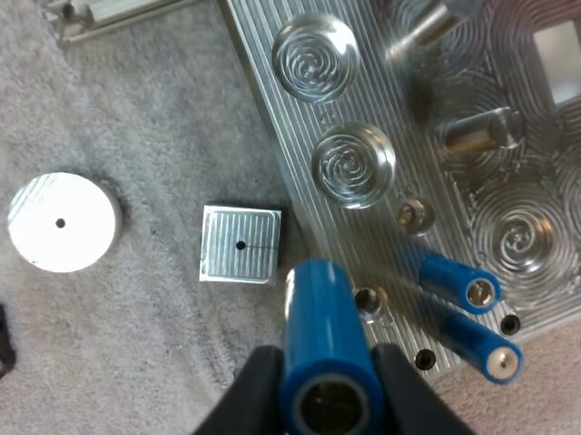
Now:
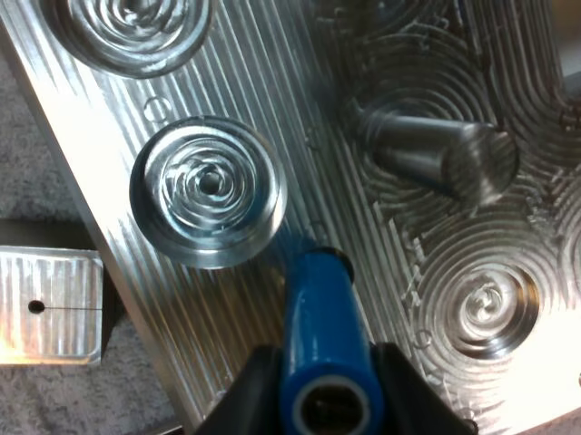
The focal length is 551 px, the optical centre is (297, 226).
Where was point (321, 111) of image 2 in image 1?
[414, 118]
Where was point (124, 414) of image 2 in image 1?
[275, 339]
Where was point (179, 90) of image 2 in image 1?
[339, 108]
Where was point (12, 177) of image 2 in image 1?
[217, 175]
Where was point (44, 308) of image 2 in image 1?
[244, 246]
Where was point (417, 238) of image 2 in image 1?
[471, 193]
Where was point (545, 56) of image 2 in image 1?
[540, 87]
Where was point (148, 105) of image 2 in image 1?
[323, 117]
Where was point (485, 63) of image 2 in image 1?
[506, 91]
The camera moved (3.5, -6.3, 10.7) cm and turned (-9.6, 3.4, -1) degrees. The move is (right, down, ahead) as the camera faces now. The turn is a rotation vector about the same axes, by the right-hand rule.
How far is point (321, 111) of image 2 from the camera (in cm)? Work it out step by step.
Same point in image 1: (414, 118)
Lens distortion: small
Without the rotation = (414, 118) rotated by (9.6, -3.4, 1) degrees = (388, 22)
Parallax in y = 22 - 111 = -89 px
Pixels from centre = 22 - 226 = -204 px
Depth = (focal length * move down - pixels from centre * move ahead) / parallax = (551 * (-6.3) - (-204) * 10.7) / (-89) = (-3471.3 - (-2182.8)) / (-89) = -1288.5 / (-89) = 14.5 cm
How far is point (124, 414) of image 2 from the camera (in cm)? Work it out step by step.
Same point in image 1: (275, 339)
Lens distortion: small
Without the rotation = (275, 339) rotated by (9.6, -3.4, 1) degrees = (242, 245)
Parallax in y = 245 - 414 = -169 px
Pixels from centre = 245 - 226 = 19 px
Depth = (focal length * move down - pixels from centre * move ahead) / parallax = (551 * (-6.3) - 19 * 10.7) / (-169) = (-3471.3 - 203.3) / (-169) = -3674.6 / (-169) = 21.7 cm
